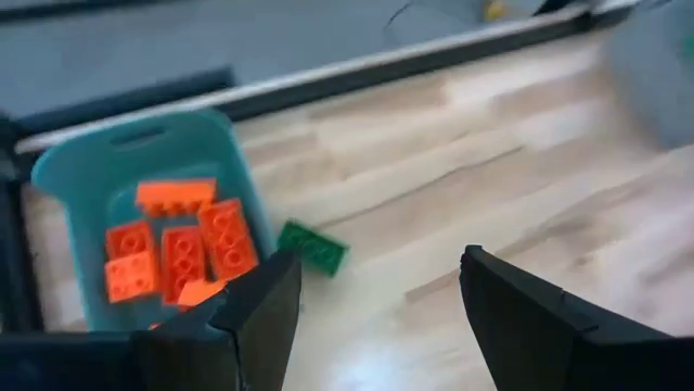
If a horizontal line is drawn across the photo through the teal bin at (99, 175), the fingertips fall below it.
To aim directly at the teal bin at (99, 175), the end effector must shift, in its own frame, down.
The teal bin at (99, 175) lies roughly 29.9cm from the fingertips.
